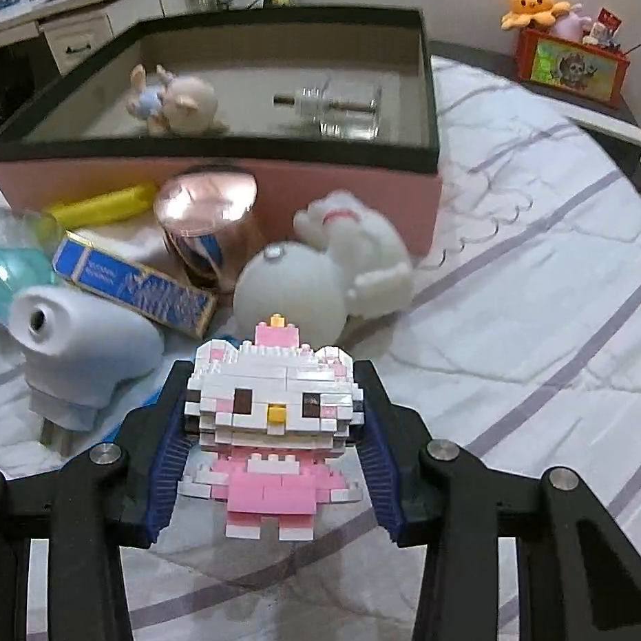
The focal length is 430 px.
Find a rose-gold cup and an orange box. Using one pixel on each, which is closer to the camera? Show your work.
Rose-gold cup: pixel (203, 209), depth ≈ 16.9 cm
Orange box: pixel (582, 69), depth ≈ 82.1 cm
Compare the depths: 16.9 < 82.1
Answer: rose-gold cup
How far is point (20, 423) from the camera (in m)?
0.159
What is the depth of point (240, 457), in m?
0.086
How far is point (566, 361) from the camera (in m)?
0.145
